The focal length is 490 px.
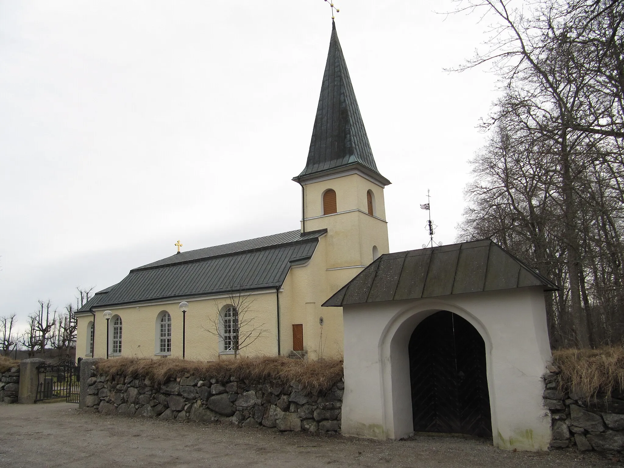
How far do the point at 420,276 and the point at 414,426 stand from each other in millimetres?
3097

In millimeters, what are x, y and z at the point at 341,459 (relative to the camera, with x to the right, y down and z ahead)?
(467, 3584, 7754)

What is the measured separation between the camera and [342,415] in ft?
30.7

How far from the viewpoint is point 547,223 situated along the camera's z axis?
15.9 meters

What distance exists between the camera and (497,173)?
23.8m

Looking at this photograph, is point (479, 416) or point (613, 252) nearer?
point (479, 416)

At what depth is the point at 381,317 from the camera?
9312 mm

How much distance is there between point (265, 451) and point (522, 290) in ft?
16.8

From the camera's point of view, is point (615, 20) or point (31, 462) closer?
point (615, 20)

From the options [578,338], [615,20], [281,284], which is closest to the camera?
[615,20]

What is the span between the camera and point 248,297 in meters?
20.8

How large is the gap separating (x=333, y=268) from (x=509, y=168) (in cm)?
870

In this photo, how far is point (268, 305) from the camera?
20047 millimetres

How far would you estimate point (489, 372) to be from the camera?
827cm

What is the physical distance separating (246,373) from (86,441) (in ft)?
11.0

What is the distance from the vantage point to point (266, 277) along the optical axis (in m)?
20.9

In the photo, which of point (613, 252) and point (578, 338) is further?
point (578, 338)

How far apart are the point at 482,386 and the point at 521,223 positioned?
553 inches

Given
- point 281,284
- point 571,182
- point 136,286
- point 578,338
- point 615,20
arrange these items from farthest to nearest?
point 136,286 → point 281,284 → point 578,338 → point 571,182 → point 615,20

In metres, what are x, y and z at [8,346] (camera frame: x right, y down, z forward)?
(-33.62, 12.49, 54.16)

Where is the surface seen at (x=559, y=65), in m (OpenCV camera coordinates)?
(3.94, -2.68, 7.77)

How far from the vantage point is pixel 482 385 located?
9.27m

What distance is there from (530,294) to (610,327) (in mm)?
14138
